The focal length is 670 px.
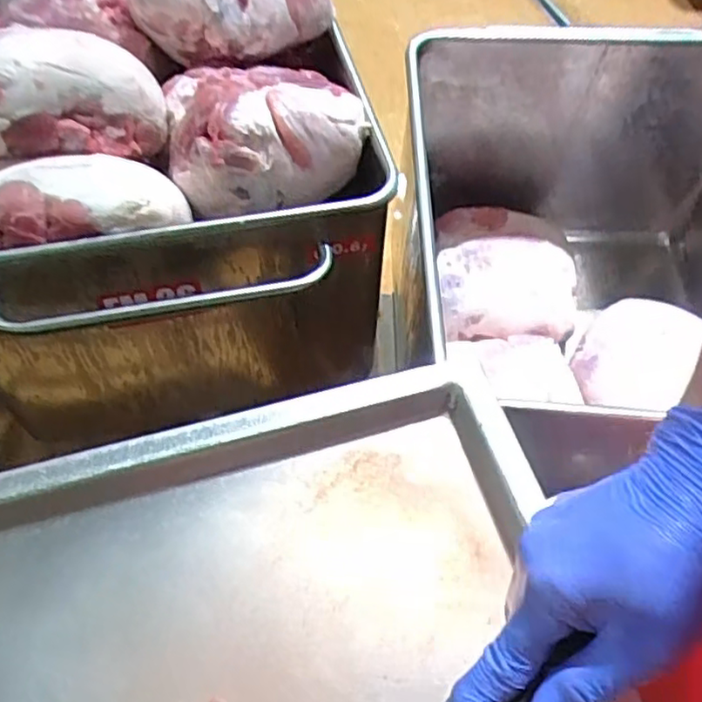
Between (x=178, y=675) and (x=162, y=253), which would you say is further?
(x=162, y=253)

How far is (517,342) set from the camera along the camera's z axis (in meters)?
1.200

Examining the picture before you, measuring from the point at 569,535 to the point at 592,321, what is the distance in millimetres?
1067

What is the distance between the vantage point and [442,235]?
1.327 m

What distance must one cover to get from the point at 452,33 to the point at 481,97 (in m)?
0.143

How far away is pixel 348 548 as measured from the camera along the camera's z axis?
1.755ft

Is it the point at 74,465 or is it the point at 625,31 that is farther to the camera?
the point at 625,31

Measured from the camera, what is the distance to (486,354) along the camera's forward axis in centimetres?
116.4

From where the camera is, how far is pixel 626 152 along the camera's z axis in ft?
4.163

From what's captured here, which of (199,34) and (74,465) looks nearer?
(74,465)

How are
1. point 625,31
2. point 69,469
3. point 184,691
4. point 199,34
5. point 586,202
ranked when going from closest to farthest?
point 184,691 → point 69,469 → point 199,34 → point 625,31 → point 586,202

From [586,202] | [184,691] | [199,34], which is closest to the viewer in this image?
[184,691]

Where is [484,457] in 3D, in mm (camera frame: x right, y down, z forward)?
(115, 92, 579)

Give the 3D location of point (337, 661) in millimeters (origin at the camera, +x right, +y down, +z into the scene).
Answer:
(-10, 226, 489)

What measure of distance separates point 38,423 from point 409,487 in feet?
2.697

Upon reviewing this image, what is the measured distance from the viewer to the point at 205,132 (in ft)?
2.845

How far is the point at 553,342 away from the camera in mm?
1238

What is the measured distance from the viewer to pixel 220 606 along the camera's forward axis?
1.654 feet

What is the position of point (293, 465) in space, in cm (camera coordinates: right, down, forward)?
(-4.9, 9.7, 56.7)

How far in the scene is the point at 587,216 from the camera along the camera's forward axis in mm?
1414

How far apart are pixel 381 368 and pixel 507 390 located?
0.943 ft

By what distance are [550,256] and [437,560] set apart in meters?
0.925

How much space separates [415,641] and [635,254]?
119.6 centimetres
